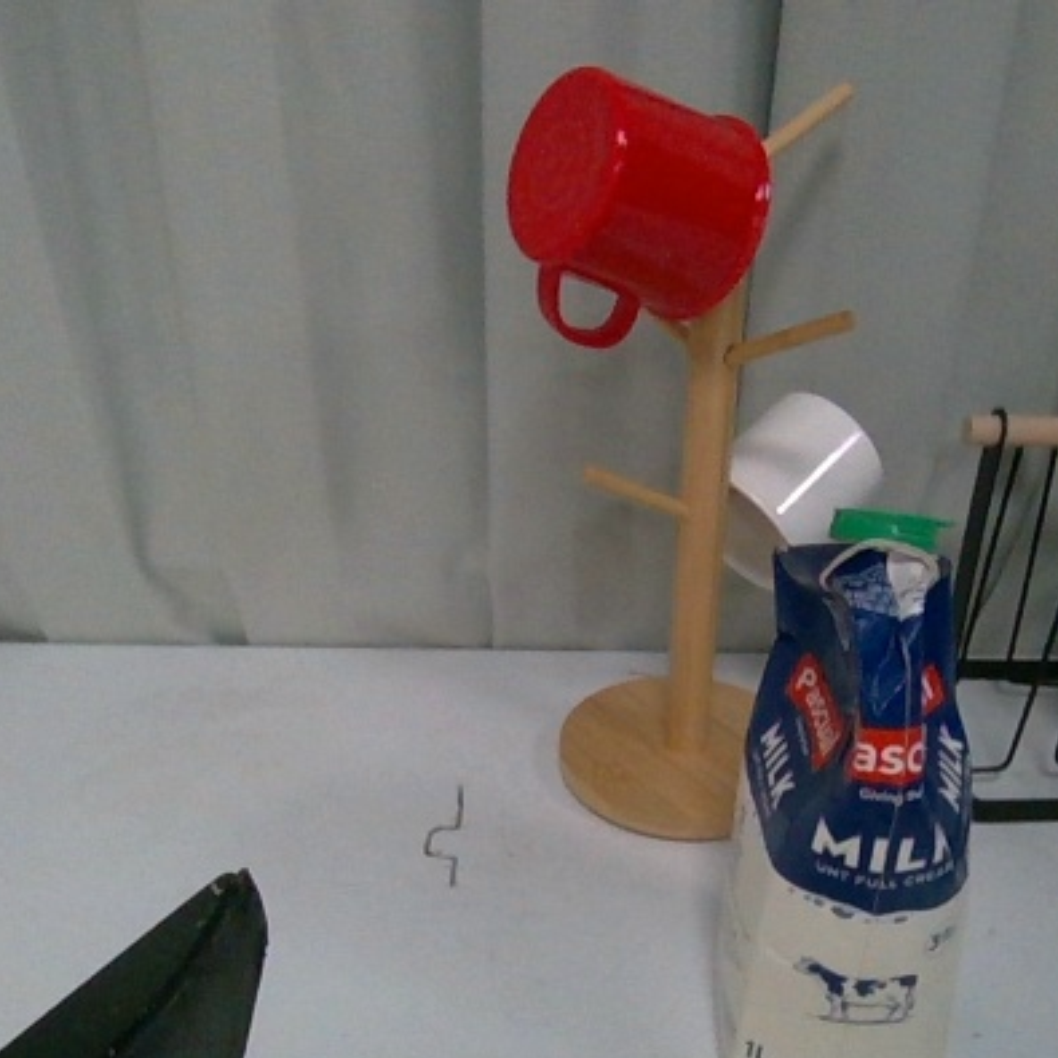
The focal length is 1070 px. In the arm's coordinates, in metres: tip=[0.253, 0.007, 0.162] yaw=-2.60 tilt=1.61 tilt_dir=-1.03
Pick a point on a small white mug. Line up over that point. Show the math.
Small white mug: pixel (807, 462)
Spot straight below the gripper: below the picture
Error right in the picture ≈ 0.096 m
Error up in the picture ≈ 0.382 m
Picture right, in the arm's axes = (cos(yaw), sin(yaw)) = (cos(-2.60), sin(-2.60)) = (-0.857, -0.516)
Picture up, in the arm's axes = (-sin(yaw), cos(yaw)) = (0.516, -0.857)
Move = error right × picture right + error up × picture up = 0.096 × (-0.857, -0.516) + 0.382 × (0.516, -0.857) = (0.115, -0.377) m
New position = tip + move = (0.253, 0.007) + (0.115, -0.377) = (0.368, -0.370) m
Length of the move = √(0.115² + (-0.377)²) = 0.394 m
Already lined up (within 0.02 m)? 0.394 ≥ 0.02, so no
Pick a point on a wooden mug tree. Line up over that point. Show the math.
Wooden mug tree: pixel (652, 748)
Spot straight below the gripper: below the picture
Error right in the picture ≈ 0.035 m
Error up in the picture ≈ 0.369 m
Picture right, in the arm's axes = (cos(yaw), sin(yaw)) = (cos(-2.60), sin(-2.60)) = (-0.857, -0.516)
Picture up, in the arm's axes = (-sin(yaw), cos(yaw)) = (0.516, -0.857)
Move = error right × picture right + error up × picture up = 0.035 × (-0.857, -0.516) + 0.369 × (0.516, -0.857) = (0.160, -0.334) m
New position = tip + move = (0.253, 0.007) + (0.160, -0.334) = (0.413, -0.327) m
Length of the move = √(0.160² + (-0.334)²) = 0.370 m
Already lined up (within 0.02 m)? 0.370 ≥ 0.02, so no
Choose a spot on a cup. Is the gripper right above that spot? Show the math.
Cup: pixel (633, 188)
Spot straight below the gripper: below the picture
Error right in the picture ≈ 0.007 m
Error up in the picture ≈ 0.301 m
Picture right, in the arm's axes = (cos(yaw), sin(yaw)) = (cos(-2.60), sin(-2.60)) = (-0.857, -0.516)
Picture up, in the arm's axes = (-sin(yaw), cos(yaw)) = (0.516, -0.857)
Move = error right × picture right + error up × picture up = 0.007 × (-0.857, -0.516) + 0.301 × (0.516, -0.857) = (0.149, -0.262) m
New position = tip + move = (0.253, 0.007) + (0.149, -0.262) = (0.402, -0.255) m
Length of the move = √(0.149² + (-0.262)²) = 0.301 m
Lined up (within 0.02 m)? 0.301 ≥ 0.02, so no
